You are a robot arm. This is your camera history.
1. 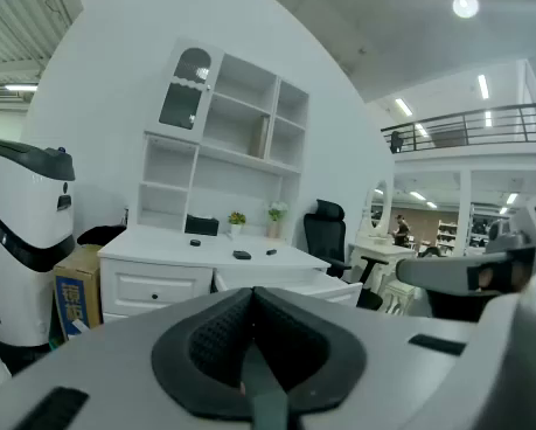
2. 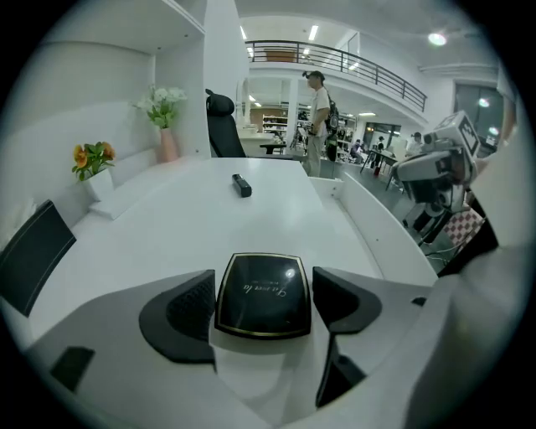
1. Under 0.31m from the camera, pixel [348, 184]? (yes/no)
No.
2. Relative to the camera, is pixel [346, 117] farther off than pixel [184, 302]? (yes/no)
Yes.
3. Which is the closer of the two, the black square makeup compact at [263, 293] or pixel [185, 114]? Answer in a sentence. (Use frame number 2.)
Measured from the camera, the closer of the black square makeup compact at [263, 293] and pixel [185, 114] is the black square makeup compact at [263, 293].
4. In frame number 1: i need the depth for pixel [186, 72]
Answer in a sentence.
From where the picture was taken, pixel [186, 72] is about 0.725m away.
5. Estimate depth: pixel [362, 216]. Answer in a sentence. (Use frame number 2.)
Pixel [362, 216] has a depth from the camera of 0.335m.
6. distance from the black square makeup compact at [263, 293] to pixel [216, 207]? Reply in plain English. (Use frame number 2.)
Straight-line distance, the black square makeup compact at [263, 293] to pixel [216, 207]: 0.147m.
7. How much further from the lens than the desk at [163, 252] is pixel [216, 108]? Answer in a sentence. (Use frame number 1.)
The range offset of pixel [216, 108] beyond the desk at [163, 252] is 0.426m.
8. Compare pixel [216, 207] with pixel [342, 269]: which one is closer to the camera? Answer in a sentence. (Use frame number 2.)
Between pixel [216, 207] and pixel [342, 269], the lens is nearest to pixel [342, 269].
